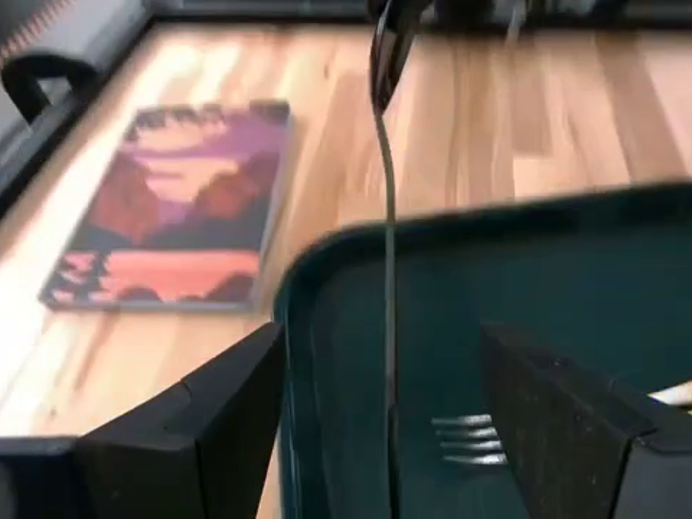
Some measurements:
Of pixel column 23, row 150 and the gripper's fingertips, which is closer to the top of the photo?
pixel column 23, row 150
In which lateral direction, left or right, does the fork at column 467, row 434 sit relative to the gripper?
right
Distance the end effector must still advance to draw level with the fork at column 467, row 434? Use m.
roughly 0.112 metres
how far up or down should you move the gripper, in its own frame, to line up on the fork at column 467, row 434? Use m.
down 0.121 metres
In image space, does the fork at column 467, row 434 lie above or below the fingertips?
below
